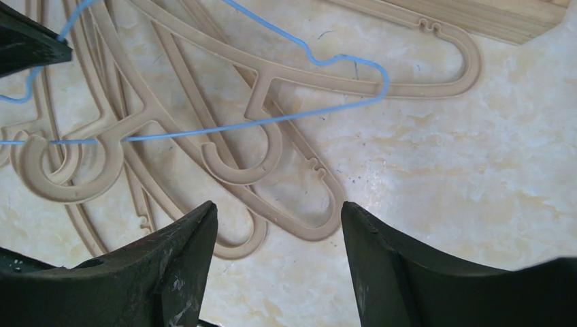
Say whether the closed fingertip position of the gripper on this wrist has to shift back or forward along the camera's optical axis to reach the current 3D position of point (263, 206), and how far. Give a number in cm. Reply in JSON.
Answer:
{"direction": "forward", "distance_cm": 19.0}

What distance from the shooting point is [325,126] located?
32.9 centimetres

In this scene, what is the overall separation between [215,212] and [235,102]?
21.5cm

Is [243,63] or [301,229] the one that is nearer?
[243,63]

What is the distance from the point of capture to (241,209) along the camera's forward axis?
13.46 inches

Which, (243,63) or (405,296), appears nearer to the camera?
(405,296)

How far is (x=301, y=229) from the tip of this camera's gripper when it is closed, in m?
0.20

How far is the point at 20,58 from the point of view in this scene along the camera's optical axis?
0.22 m

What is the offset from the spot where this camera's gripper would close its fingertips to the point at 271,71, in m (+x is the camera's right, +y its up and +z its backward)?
(-0.014, 0.118, -0.154)

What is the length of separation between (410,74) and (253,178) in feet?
0.67

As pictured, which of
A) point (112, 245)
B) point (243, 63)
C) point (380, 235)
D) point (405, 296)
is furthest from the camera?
point (112, 245)

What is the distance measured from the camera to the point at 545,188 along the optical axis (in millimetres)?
312

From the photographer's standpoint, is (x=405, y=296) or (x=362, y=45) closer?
(x=405, y=296)

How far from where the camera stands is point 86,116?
13.83 inches

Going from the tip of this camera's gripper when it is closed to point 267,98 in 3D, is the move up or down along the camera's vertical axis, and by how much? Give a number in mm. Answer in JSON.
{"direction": "up", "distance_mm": 93}

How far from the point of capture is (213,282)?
13.76 inches

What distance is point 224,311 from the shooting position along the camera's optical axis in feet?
1.15

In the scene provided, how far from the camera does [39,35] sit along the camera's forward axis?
0.22 metres

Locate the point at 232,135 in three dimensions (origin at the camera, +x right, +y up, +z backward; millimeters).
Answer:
(-65, 34, -338)

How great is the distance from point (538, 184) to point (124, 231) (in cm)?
47.4

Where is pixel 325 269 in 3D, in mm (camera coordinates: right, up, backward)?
(42, -119, -337)

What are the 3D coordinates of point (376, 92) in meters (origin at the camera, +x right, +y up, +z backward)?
(0.096, 0.080, -0.322)

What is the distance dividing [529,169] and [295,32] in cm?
29.5

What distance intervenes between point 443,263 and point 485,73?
0.32 m

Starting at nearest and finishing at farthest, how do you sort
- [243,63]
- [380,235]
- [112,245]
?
[380,235] → [243,63] → [112,245]

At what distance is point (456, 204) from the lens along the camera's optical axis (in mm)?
321

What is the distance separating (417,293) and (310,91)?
0.930 ft
